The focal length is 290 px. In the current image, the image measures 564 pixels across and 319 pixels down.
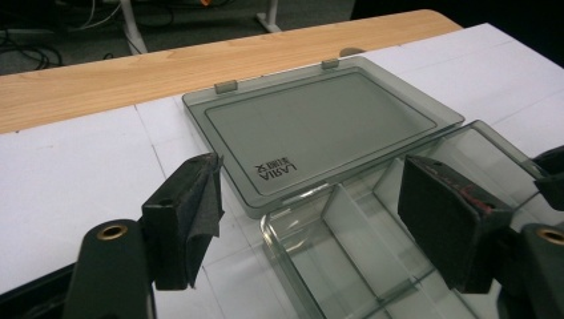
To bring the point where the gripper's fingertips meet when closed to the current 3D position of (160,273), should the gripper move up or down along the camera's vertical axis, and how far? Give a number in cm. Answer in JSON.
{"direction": "down", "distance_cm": 2.1}

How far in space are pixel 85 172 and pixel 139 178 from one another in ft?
0.118

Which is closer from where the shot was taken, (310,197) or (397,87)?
(310,197)

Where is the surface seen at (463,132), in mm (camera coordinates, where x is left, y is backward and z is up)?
(-143, -227, 22)

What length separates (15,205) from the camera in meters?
0.175

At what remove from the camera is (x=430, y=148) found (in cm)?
21.1

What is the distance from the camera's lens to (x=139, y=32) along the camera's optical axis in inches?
56.97

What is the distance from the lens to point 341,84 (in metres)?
0.297

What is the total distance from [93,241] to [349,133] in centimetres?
22.2

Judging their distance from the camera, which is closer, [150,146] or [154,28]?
[150,146]

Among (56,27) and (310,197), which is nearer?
(310,197)

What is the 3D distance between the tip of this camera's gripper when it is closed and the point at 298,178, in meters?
0.083

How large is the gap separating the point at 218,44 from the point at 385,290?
1.023 ft

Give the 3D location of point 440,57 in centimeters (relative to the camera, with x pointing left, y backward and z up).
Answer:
(-20.2, -36.6, 13.1)

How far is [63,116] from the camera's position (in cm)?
24.6

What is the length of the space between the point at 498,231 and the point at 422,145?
145mm

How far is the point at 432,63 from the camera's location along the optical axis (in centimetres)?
35.5

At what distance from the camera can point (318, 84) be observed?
291 millimetres

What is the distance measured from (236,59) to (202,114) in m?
0.133

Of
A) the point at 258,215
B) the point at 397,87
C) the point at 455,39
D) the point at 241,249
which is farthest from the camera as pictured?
the point at 455,39

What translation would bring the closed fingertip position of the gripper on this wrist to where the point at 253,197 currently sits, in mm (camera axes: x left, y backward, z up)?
(28, -67, -16)

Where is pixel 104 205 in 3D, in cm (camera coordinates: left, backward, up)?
(11.4, -18.3, -2.9)

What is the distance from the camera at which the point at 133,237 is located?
63 millimetres

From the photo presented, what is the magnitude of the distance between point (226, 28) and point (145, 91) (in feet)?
4.922

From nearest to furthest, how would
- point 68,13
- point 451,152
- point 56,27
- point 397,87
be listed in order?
point 451,152 < point 397,87 < point 56,27 < point 68,13

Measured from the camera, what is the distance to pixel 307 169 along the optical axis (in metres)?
0.221

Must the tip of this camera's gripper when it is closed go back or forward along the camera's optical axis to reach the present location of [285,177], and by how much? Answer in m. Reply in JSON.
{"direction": "forward", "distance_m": 0.082}
